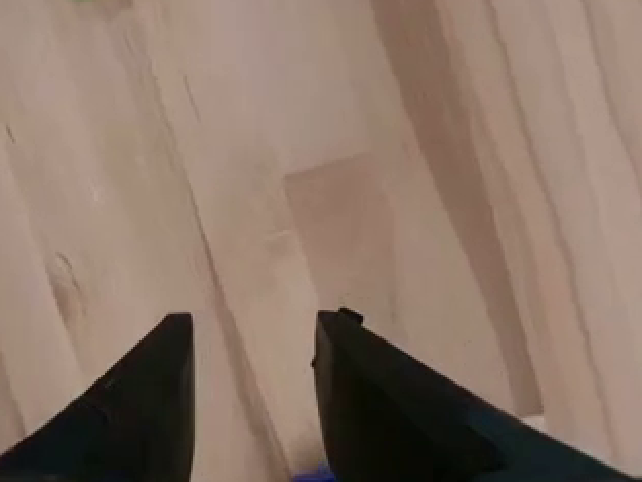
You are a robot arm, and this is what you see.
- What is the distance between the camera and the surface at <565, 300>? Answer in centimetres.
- The surface at <565, 300> sits about 34.8 cm away.
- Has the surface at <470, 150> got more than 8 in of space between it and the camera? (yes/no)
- Yes.
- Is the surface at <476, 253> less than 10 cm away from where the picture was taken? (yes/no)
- No.
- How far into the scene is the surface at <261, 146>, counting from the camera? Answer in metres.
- Roughly 0.335 m from the viewpoint.
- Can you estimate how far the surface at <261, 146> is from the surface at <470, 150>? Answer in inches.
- 4.0 in
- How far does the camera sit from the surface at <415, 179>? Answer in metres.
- 0.338 m.
